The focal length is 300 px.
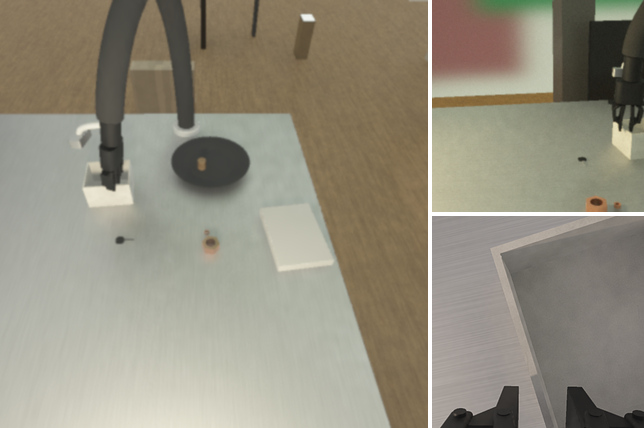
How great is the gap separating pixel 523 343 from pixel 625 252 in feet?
0.357

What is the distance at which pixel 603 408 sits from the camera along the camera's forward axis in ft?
0.670

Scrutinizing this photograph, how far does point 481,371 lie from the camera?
204 millimetres

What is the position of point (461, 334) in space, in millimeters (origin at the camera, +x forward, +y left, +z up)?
(203, 52, -9)

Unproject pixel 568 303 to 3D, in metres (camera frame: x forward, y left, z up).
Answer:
(0.202, -0.020, 0.012)

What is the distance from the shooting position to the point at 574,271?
20.1cm

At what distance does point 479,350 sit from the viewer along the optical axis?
204mm

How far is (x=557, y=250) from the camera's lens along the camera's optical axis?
17.1 cm

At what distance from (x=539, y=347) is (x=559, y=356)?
1.4 cm

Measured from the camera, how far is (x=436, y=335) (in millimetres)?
203

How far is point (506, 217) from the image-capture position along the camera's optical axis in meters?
0.202

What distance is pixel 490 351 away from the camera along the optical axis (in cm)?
20.4

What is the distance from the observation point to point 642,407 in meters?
0.198

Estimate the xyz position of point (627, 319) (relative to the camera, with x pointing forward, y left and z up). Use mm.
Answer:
(203, -60, 2)

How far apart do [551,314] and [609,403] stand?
72 mm
